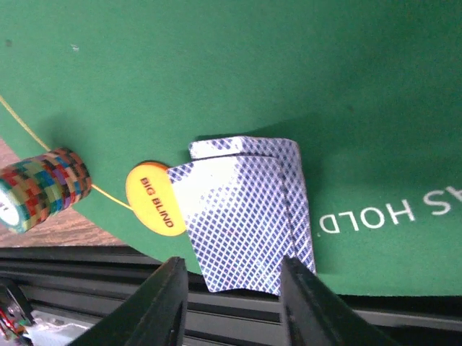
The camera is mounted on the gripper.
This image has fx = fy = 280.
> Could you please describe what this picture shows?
A gripper's two dark fingers reach in over a green playing surface with white lettering, where overlapping face-down cards lie beside an orange disc and a colorful checkered cylinder.
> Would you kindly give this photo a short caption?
Face-down cards on a green poker table
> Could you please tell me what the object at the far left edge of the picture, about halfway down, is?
It is a multicolored, checkered cylinder that looks like a stack of poker chips.
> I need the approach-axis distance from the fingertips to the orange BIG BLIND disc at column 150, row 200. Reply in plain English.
7.6 cm forward.
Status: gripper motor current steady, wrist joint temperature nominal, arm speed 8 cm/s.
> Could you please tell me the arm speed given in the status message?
8 cm/s
